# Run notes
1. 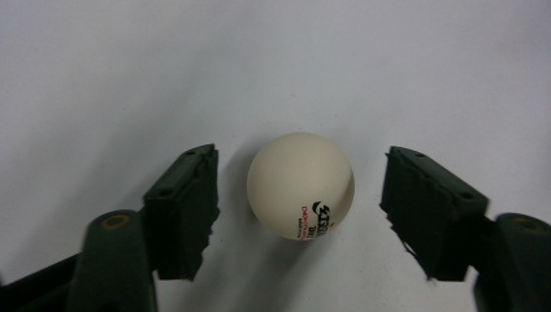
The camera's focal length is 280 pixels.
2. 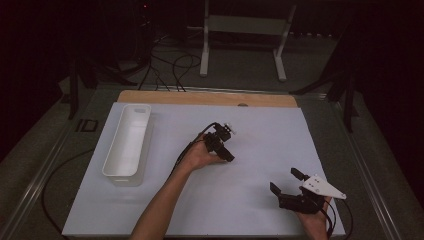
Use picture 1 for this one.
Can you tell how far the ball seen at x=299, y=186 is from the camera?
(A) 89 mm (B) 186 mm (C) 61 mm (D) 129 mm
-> A
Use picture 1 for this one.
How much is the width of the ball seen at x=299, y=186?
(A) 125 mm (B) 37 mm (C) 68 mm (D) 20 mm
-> B
